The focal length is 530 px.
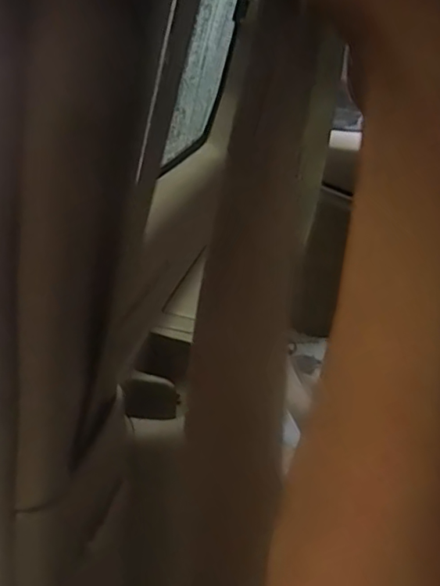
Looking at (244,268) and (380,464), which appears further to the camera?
(244,268)

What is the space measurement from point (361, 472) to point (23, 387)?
17.6 centimetres

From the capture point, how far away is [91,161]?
0.225 m

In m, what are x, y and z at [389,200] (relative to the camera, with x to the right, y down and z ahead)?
(0.049, -0.026, 0.153)

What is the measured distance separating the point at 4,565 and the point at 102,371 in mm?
132

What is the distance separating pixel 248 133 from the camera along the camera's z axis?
215 mm

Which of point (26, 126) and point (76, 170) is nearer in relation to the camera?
point (26, 126)

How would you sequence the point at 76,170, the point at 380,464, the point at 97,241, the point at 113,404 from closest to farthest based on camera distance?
the point at 380,464 → the point at 76,170 → the point at 97,241 → the point at 113,404

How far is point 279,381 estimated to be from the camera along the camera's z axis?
245 millimetres

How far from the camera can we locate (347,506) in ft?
0.467

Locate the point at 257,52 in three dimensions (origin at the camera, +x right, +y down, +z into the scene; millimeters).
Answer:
(14, -83, 197)

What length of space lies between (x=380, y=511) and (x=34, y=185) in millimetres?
170

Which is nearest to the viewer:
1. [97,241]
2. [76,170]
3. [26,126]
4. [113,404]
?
[26,126]

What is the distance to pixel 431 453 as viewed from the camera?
5.40 inches

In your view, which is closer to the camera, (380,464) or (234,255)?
(380,464)

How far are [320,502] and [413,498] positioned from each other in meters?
0.027

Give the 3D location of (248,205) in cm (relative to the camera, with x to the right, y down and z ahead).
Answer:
(1.3, -3.6, 23.1)

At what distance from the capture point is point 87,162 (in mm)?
223

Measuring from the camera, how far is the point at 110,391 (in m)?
0.382

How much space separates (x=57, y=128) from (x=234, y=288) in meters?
0.094

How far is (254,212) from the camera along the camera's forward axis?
233 mm

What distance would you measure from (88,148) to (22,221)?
3.9 cm

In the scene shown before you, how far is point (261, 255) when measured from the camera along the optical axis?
240mm
